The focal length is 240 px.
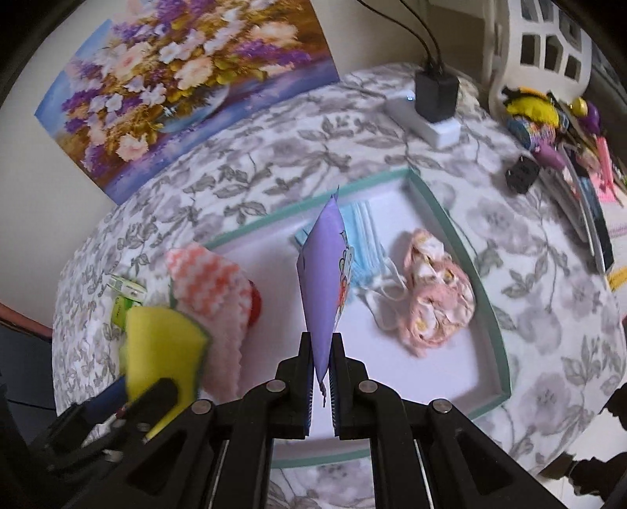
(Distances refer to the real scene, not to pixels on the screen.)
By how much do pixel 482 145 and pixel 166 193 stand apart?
1.743ft

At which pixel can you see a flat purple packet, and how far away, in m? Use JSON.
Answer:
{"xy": [323, 274], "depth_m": 0.108}

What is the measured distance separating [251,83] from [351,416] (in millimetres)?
501

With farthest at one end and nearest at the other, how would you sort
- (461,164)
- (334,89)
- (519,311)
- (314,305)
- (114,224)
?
(114,224)
(334,89)
(461,164)
(519,311)
(314,305)

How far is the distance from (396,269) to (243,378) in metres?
0.18

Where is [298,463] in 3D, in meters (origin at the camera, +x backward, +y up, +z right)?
(-0.152, -0.152, -0.016)

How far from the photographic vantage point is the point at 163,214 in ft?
1.14

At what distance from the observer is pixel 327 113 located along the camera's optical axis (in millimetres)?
326

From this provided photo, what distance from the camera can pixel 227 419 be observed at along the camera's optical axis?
64 mm

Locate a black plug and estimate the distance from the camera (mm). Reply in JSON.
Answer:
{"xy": [431, 106], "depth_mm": 211}

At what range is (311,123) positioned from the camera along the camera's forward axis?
32.4cm

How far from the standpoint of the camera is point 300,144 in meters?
0.31

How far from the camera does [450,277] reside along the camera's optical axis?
0.18 m

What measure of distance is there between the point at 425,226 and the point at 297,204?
130mm

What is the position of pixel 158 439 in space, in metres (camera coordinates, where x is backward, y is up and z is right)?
(-0.046, -0.047, -0.046)

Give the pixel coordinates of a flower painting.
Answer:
(176,78)

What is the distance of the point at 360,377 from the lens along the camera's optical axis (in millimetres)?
86

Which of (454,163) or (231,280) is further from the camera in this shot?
(454,163)

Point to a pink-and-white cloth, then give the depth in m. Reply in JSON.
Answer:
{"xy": [208, 282], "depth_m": 0.197}

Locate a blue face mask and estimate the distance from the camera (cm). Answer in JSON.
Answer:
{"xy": [365, 239], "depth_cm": 20.3}

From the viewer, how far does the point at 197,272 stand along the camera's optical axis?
0.648 feet

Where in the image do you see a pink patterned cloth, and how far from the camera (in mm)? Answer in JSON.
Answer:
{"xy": [435, 294], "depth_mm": 162}

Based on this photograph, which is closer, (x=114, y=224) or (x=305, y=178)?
(x=305, y=178)
